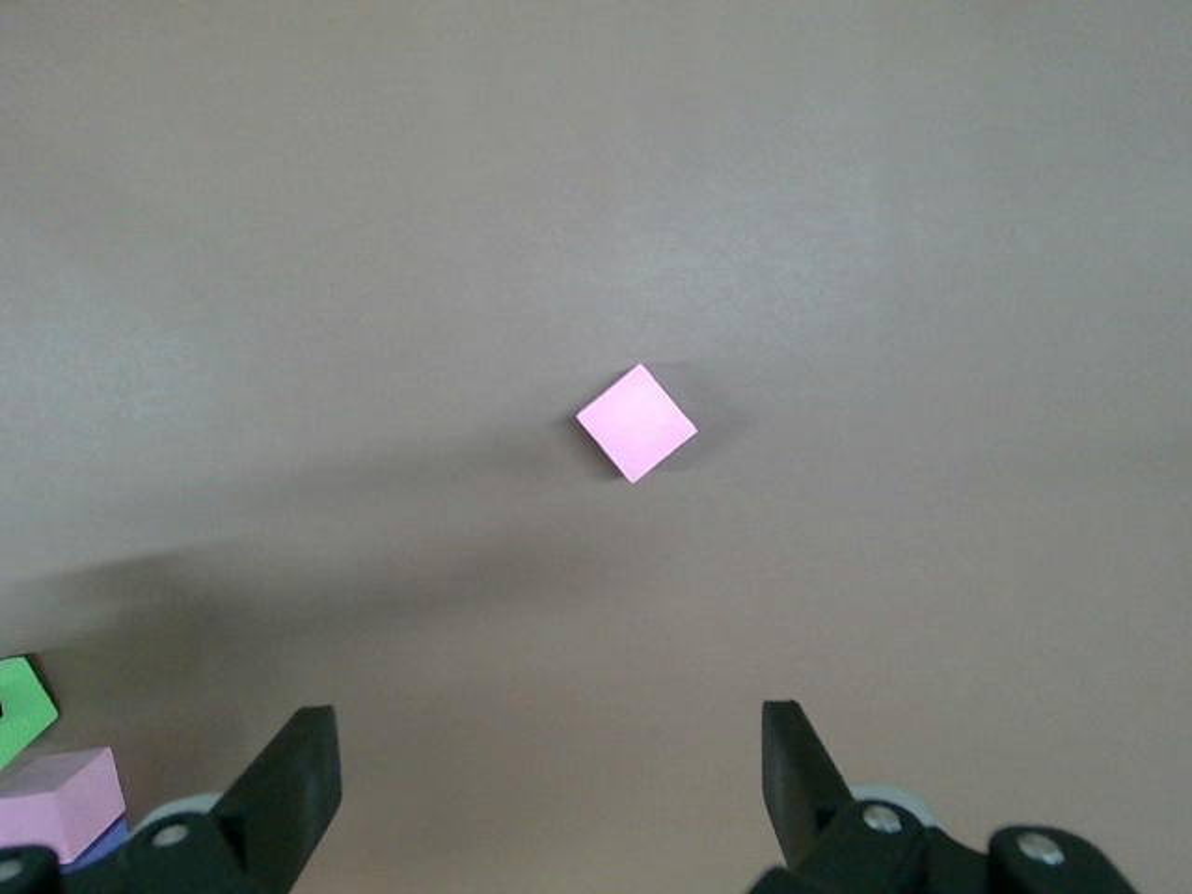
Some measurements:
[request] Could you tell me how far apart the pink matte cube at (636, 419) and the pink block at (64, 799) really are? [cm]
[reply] 51.4
